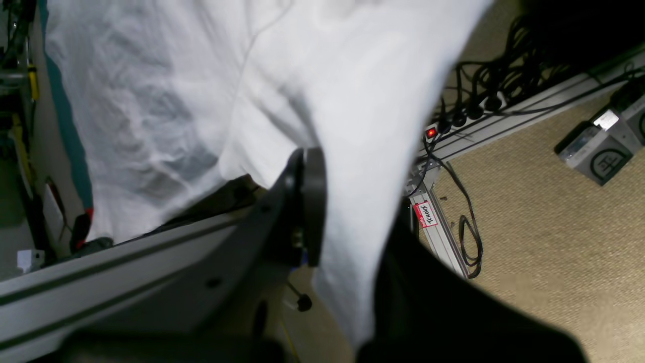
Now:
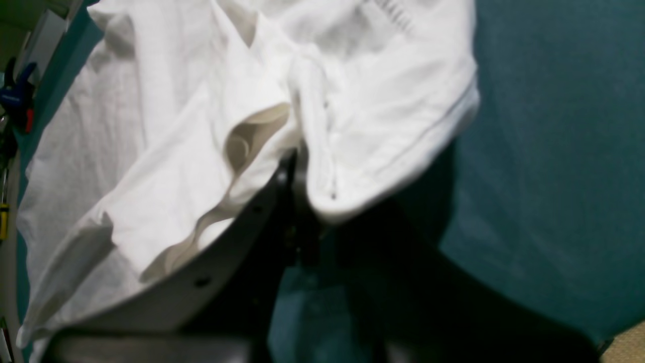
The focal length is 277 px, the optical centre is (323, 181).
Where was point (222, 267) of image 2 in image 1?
on the gripper
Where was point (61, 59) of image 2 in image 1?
out of view
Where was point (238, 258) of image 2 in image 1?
on the gripper
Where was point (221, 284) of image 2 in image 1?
on the gripper
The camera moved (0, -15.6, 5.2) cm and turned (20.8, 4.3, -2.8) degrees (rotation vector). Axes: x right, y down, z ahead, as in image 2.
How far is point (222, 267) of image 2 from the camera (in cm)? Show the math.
Match in image 1: it moves with the camera, so can't triangulate
Depth by eye ≈ 6.0 cm
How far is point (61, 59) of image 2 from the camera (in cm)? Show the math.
Match in image 1: out of view, so can't triangulate
Depth by eye ≈ 48.9 cm
